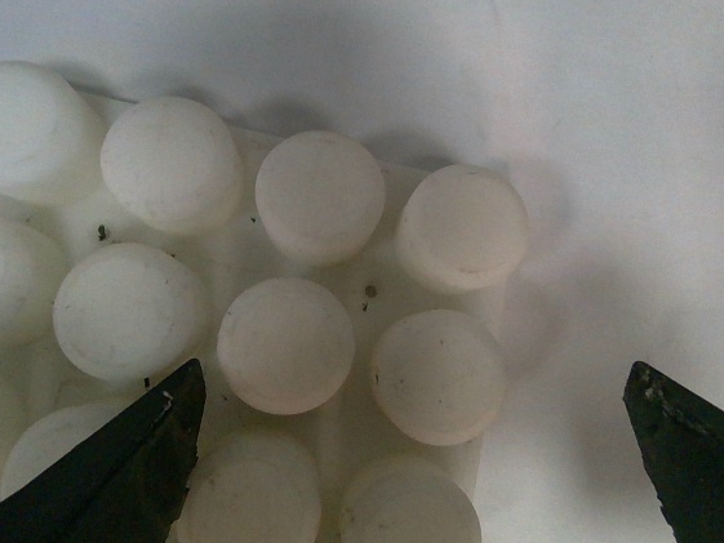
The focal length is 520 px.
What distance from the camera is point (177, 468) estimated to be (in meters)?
0.088

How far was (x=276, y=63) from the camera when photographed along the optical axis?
0.143 m

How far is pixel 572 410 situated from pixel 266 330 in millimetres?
84

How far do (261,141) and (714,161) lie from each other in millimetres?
128

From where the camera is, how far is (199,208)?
10.5 cm

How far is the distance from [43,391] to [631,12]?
0.187 m

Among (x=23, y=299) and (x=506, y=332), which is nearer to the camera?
(x=23, y=299)

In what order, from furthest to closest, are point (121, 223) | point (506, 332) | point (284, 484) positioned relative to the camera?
point (506, 332) > point (121, 223) > point (284, 484)

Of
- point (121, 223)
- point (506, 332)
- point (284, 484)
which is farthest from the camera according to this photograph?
point (506, 332)

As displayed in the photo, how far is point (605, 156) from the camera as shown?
0.473 ft

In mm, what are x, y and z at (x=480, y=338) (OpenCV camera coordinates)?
(24, 13, 103)

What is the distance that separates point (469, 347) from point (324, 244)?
1.39 inches

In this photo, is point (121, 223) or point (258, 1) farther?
point (258, 1)

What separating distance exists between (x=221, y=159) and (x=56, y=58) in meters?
0.074

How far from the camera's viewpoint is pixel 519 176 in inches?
5.58

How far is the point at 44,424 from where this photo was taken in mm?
96

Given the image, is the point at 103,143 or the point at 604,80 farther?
the point at 604,80

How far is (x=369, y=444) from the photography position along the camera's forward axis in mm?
112

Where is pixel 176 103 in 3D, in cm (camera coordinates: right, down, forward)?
(-3.9, -3.5, 10.6)

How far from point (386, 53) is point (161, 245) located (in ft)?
0.270

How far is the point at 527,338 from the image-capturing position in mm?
135

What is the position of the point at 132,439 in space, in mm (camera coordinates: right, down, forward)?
(-34, 25, 77)

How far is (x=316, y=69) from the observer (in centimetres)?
14.3
